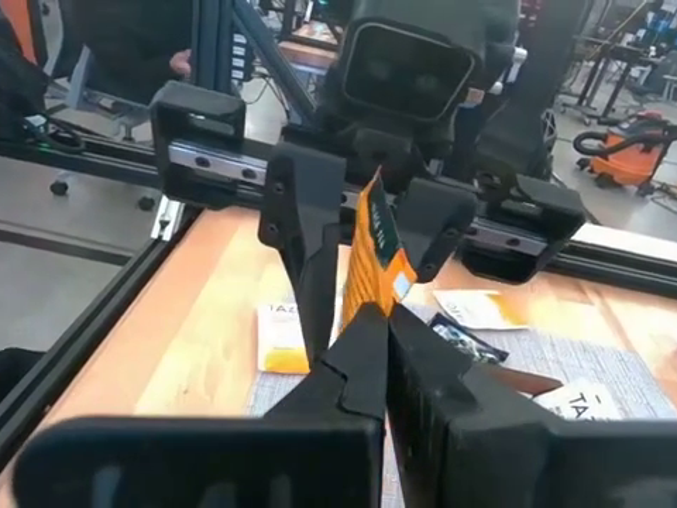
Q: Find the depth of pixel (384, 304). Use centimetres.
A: approximately 10.2 cm
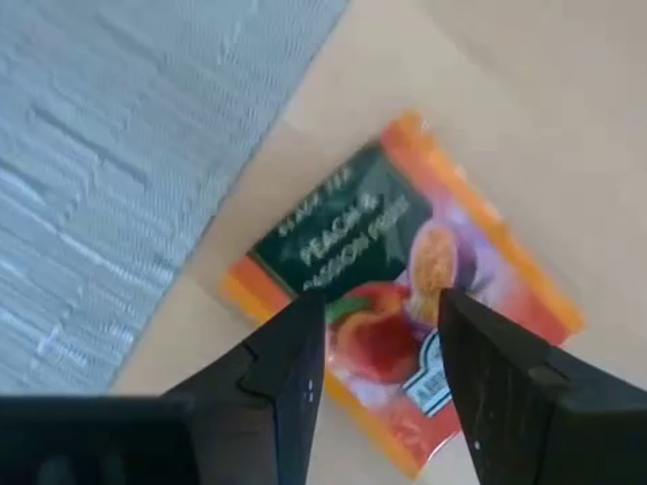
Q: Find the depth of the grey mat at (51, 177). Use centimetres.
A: approximately 11.5 cm
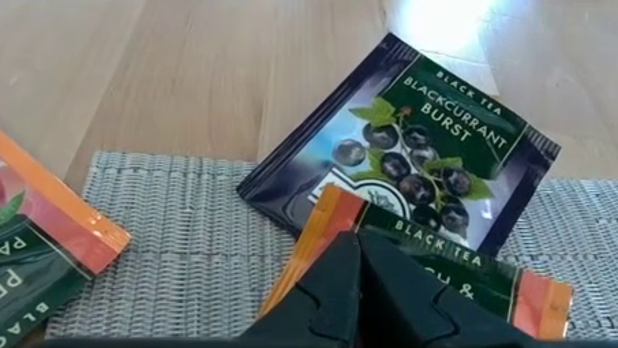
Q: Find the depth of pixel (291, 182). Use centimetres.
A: approximately 11.9 cm
